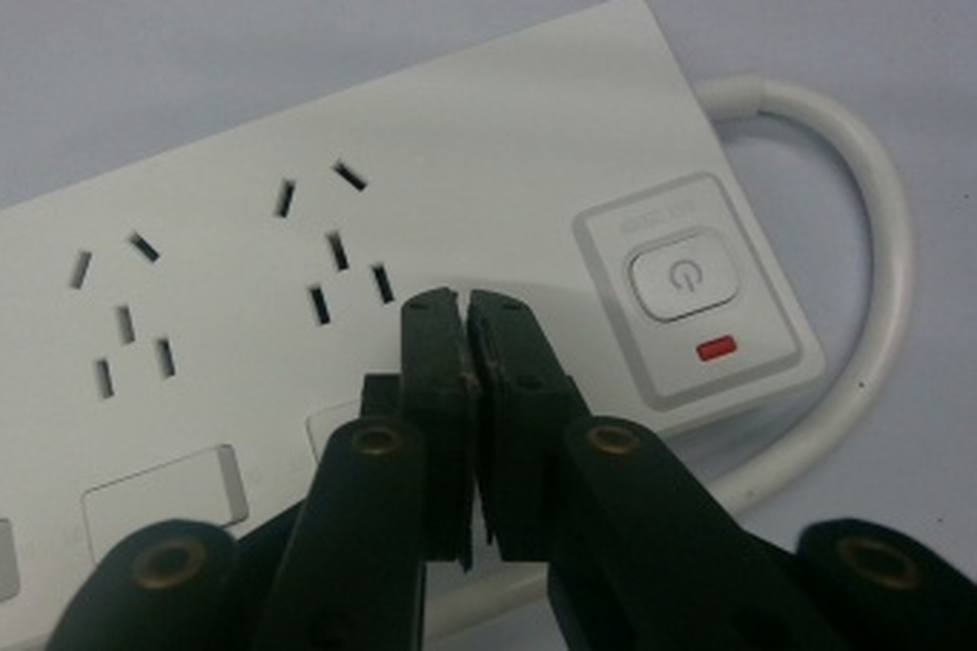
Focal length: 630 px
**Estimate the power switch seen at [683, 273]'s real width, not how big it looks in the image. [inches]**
0.5 inches.

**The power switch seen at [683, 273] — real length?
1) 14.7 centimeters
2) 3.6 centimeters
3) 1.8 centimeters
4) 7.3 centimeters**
3)

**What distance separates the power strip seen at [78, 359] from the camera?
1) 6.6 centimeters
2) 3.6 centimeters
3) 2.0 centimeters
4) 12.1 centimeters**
4)

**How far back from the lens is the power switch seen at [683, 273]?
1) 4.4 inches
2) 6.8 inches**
1)

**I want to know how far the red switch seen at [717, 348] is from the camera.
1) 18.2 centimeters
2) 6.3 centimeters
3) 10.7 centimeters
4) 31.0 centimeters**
3)

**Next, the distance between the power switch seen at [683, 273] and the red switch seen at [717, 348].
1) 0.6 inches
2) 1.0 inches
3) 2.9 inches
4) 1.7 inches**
1)

